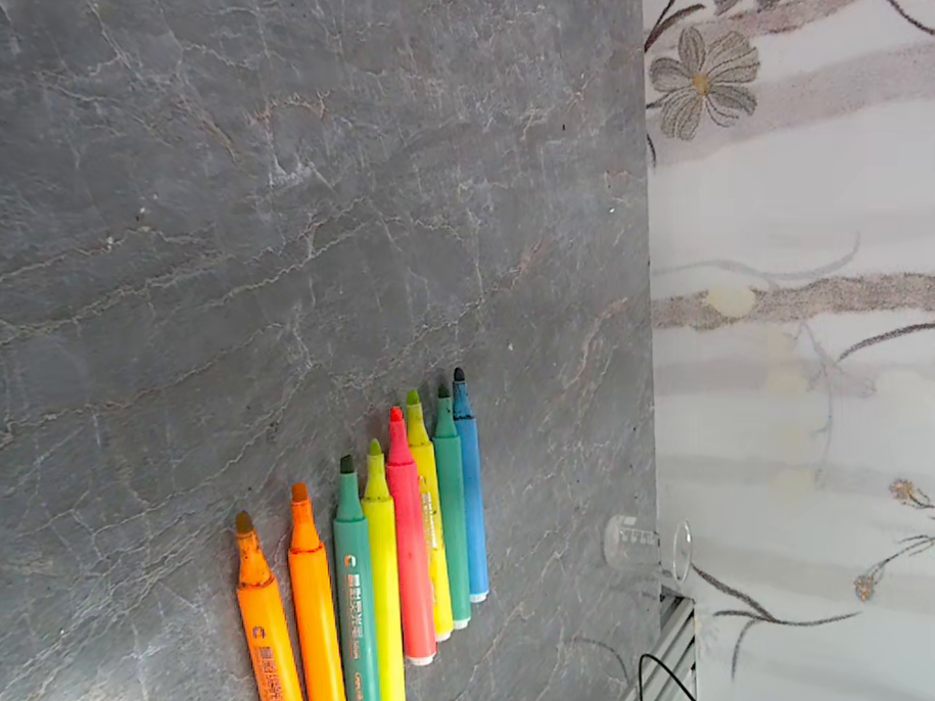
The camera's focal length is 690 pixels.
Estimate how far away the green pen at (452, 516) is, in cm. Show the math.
True span ≈ 11.9 cm
Edges: (441, 386), (463, 626)
Apparent span = √((463 - 441)² + (626 - 386)²) = 241 px
Distance = focal length · true span / apparent span = 690 · 11.9 / 241 = 34.1 cm
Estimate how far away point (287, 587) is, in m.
0.28
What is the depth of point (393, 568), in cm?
31.6
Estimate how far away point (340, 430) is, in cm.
30.7
